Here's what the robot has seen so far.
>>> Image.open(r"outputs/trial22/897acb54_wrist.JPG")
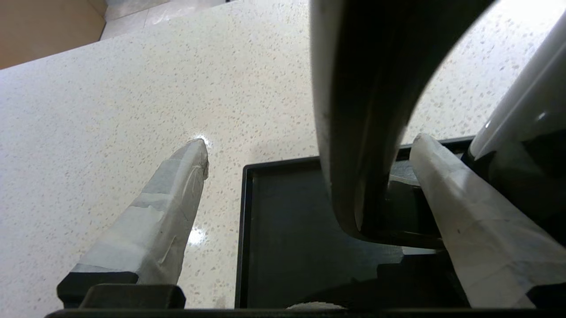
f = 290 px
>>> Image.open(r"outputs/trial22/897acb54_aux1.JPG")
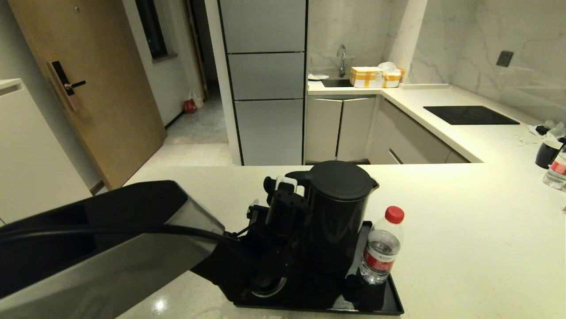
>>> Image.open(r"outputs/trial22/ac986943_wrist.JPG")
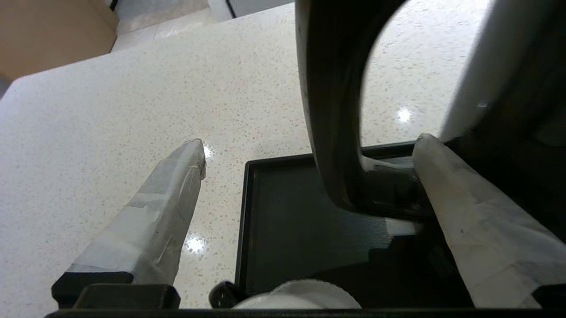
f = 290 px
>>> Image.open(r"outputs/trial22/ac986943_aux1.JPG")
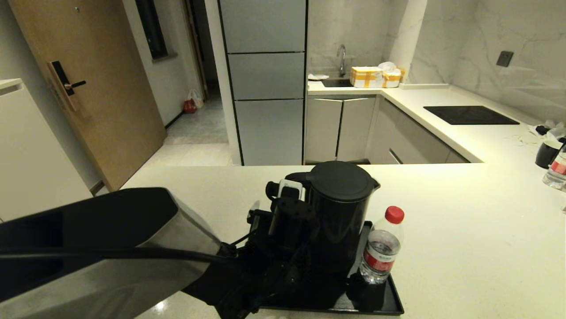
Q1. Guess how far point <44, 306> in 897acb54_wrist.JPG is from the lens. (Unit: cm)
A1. 28.9 centimetres

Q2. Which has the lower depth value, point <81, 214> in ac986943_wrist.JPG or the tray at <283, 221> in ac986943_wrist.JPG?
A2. the tray at <283, 221> in ac986943_wrist.JPG

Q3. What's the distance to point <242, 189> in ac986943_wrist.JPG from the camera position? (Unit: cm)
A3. 31.9 centimetres

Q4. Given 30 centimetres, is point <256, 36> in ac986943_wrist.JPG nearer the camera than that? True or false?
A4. false

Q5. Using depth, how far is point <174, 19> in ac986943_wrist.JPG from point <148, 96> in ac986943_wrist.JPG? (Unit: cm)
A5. 247.5 centimetres

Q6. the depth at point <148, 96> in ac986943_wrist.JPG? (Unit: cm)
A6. 45.8 centimetres

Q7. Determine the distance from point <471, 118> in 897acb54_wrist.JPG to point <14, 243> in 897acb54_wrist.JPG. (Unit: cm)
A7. 51.9 centimetres

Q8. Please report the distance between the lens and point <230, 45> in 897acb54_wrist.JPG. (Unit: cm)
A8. 41.4 centimetres

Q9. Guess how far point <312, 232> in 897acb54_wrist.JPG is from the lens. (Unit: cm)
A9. 25.3 centimetres

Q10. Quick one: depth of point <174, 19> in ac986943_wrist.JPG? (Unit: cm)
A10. 250.4 centimetres

